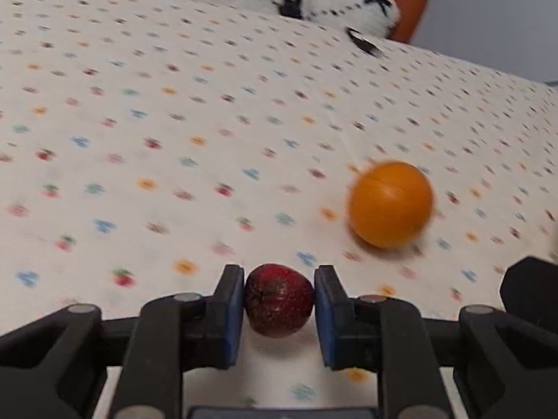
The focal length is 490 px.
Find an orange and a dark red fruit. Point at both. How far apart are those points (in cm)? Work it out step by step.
Orange: at (390, 204), depth ≈ 21.4 cm
Dark red fruit: at (279, 300), depth ≈ 14.2 cm
Gap in the image plane ≈ 5.4 cm
Depth gap = 21.4 - 14.2 = 7.2 cm
Distance = √(gap in the image plane² + depth gap²) = √(5.4² + 7.2²) = 9.0 cm
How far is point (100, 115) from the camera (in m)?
0.253
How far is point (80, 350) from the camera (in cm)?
7.9
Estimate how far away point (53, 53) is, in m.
0.292
